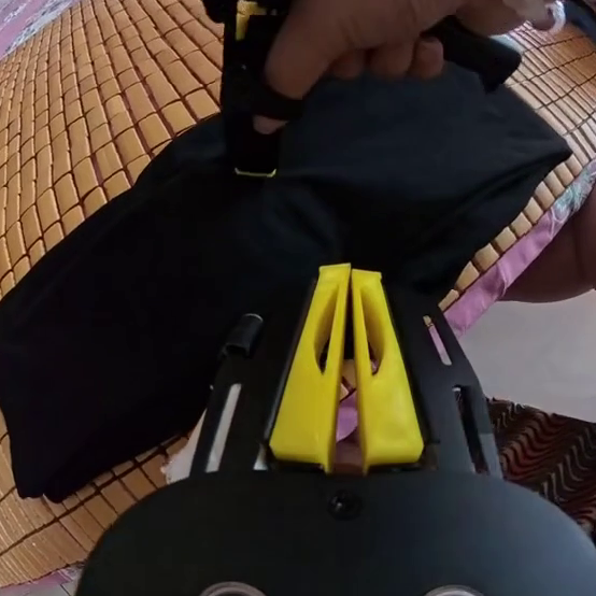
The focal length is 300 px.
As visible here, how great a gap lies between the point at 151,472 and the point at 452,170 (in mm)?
371

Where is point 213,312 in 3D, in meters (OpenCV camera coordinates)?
(-0.064, 0.012, 0.229)

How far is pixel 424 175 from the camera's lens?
233 mm

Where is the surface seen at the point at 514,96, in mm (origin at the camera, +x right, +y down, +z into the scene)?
(258, -247, 251)

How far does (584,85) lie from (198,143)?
61.3cm

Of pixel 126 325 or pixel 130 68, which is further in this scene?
pixel 130 68

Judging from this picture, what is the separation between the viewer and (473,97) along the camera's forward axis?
25.3cm

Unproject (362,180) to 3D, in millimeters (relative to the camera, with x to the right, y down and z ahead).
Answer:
(51, -97, 232)

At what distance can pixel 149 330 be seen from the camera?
0.230 meters

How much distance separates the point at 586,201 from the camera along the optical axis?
302mm

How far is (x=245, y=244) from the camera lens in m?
0.236

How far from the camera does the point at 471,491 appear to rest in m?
0.046

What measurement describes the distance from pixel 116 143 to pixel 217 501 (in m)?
0.371

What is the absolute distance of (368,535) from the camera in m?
0.045

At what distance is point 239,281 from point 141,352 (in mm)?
98

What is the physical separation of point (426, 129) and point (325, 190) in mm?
127

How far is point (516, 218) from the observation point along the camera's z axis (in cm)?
23.8

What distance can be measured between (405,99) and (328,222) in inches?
6.42

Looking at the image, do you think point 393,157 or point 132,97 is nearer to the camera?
point 393,157

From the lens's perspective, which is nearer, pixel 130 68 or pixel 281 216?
pixel 281 216

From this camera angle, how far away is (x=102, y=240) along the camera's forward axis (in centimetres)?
24.0
